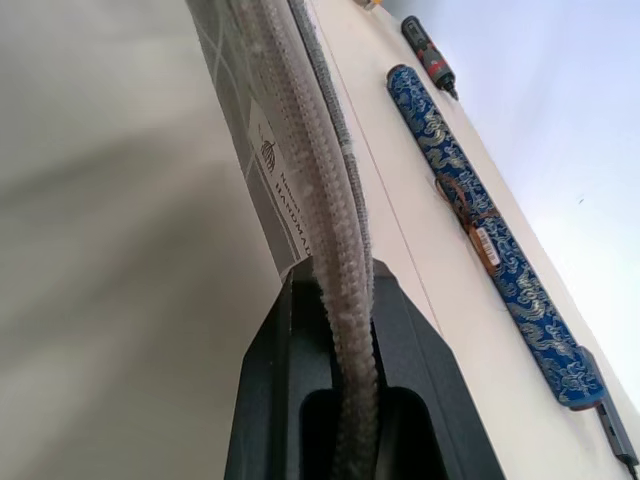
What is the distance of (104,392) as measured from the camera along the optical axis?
11.7cm

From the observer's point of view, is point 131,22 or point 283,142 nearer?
point 283,142

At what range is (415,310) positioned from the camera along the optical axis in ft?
0.227

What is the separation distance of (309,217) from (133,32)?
207 millimetres

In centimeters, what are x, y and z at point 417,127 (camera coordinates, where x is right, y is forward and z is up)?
(11.0, 42.4, 12.1)

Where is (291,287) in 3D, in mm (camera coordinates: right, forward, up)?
(-4, 71, -8)

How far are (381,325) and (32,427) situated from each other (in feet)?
0.328

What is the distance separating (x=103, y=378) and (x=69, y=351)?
1.3 centimetres

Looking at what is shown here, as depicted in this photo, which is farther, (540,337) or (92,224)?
(540,337)

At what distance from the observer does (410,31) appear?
66.6 centimetres

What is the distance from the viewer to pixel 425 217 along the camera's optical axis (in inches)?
13.64

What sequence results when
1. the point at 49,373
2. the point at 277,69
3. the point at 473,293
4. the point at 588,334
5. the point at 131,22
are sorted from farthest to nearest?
the point at 588,334
the point at 473,293
the point at 131,22
the point at 49,373
the point at 277,69

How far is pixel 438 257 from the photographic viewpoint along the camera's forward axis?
0.323 meters

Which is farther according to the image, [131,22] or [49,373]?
[131,22]

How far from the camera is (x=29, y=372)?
10.8cm

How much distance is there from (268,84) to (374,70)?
446mm

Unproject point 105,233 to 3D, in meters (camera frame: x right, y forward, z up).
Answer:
(-0.076, 0.142, 0.002)

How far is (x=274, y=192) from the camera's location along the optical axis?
11.8 centimetres

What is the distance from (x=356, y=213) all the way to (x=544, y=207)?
2.069 feet

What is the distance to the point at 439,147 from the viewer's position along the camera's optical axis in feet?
1.336

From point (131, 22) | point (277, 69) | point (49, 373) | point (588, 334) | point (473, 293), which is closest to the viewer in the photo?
point (277, 69)

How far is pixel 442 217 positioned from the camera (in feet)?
1.217
